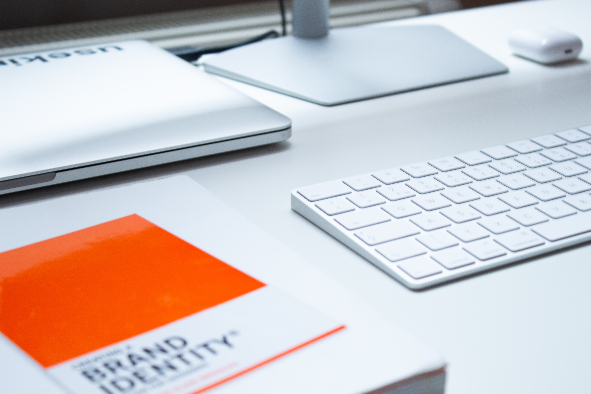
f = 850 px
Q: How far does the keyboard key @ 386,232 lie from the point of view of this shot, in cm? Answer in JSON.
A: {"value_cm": 38.8}
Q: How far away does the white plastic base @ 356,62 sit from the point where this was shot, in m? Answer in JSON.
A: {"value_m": 0.550}
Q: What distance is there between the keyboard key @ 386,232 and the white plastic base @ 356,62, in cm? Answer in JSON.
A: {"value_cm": 19.1}
